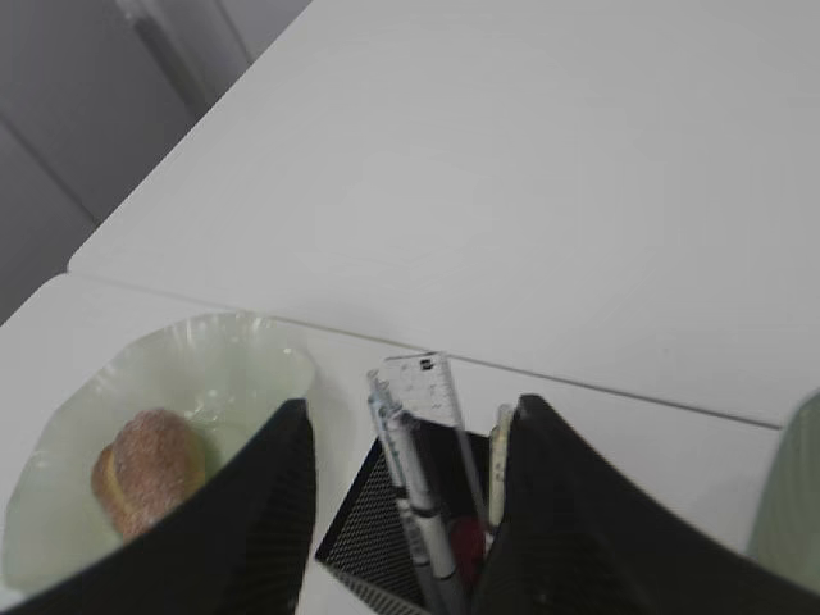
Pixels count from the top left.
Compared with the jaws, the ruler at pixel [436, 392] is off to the right.
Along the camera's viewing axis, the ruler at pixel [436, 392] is 27 centimetres out.
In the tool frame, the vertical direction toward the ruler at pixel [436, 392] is down.
